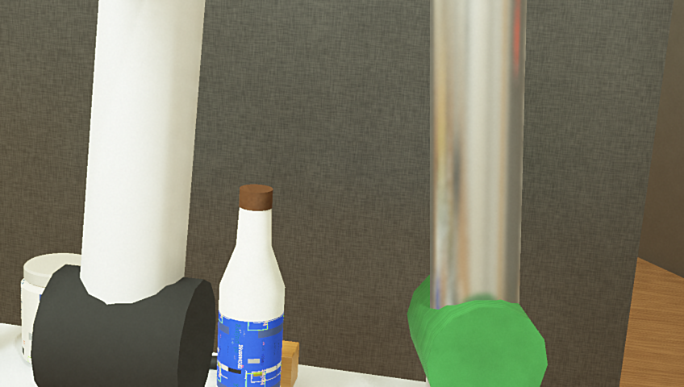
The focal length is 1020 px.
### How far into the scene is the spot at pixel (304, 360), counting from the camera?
Seen from the camera, the spot at pixel (304, 360) lies at a depth of 1.49 m.

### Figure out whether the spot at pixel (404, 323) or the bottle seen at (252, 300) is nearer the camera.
Comparing how far the bottle seen at (252, 300) and the spot at pixel (404, 323) are from the camera, the nearer is the bottle seen at (252, 300).

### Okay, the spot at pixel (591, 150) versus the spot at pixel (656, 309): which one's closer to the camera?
Between the spot at pixel (591, 150) and the spot at pixel (656, 309), the one that comes first in depth is the spot at pixel (591, 150).

